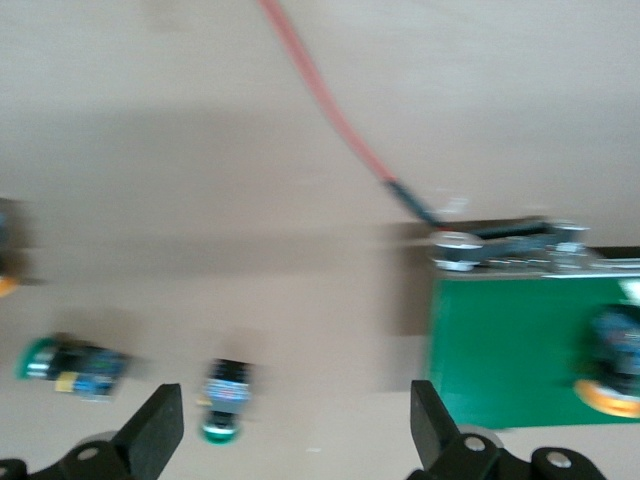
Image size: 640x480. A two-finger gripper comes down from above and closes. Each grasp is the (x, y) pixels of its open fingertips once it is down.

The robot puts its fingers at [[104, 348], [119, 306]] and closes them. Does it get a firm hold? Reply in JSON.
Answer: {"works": false, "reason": "misses"}

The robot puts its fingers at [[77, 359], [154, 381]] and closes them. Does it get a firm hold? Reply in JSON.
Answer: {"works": false, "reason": "finger_hits_object"}

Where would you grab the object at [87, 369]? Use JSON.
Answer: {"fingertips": [[31, 339], [129, 372]]}

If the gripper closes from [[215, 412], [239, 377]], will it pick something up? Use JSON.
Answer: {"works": false, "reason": "too_narrow"}

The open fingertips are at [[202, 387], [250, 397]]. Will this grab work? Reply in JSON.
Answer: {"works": true}

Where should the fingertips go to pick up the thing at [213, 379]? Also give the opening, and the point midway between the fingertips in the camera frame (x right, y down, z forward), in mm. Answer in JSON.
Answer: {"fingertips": [[199, 391], [253, 399]], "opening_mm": 54, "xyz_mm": [-97, 152, 388]}

